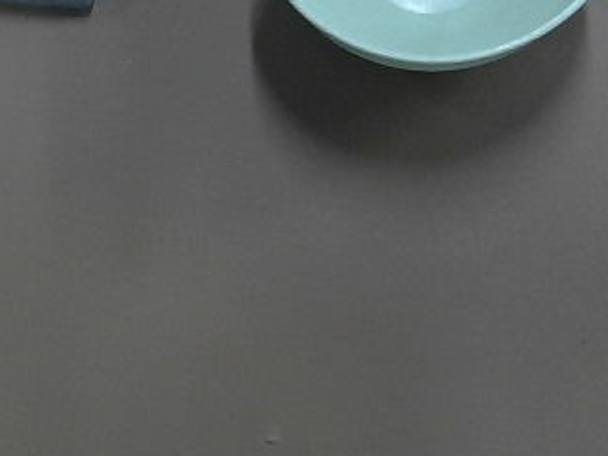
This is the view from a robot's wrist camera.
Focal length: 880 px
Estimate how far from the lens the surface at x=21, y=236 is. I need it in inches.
Around 14.6 inches
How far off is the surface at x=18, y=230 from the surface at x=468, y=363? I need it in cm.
Around 19.5 centimeters
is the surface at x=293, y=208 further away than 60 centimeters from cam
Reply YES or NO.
NO
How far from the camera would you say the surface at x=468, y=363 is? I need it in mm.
Around 347 millimeters
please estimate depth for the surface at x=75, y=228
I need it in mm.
Around 369 millimeters
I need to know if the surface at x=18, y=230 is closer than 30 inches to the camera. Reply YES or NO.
YES
